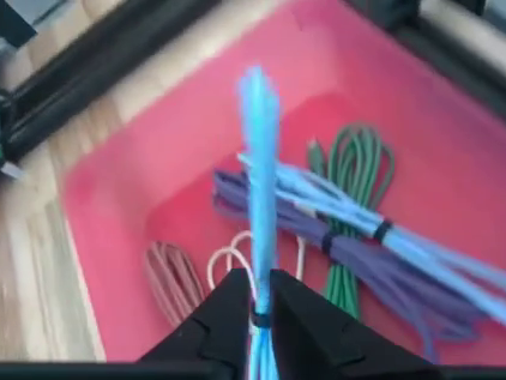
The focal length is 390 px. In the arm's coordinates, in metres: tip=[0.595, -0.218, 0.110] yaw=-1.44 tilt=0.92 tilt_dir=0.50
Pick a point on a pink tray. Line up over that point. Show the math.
Pink tray: at (481, 193)
Where the gripper would land: (336, 343)
Error right in the image ≈ 0.079 m
Error up in the image ≈ 0.064 m
Image right, in the arm's axes = (cos(yaw), sin(yaw)) = (cos(-1.44), sin(-1.44)) = (0.130, -0.991)
Image up, in the arm's axes = (-sin(yaw), cos(yaw)) = (0.991, 0.130)
Move = error right × image right + error up × image up = 0.079 × (0.130, -0.991) + 0.064 × (0.991, 0.130) = (0.074, -0.070) m
Goal = tip + move = (0.595, -0.218) + (0.074, -0.070) = (0.669, -0.288) m
Distance to move = √(0.074² + (-0.070)²) = 0.102 m
Lined up already (within 0.02 m)? 0.102 ≥ 0.02, so no
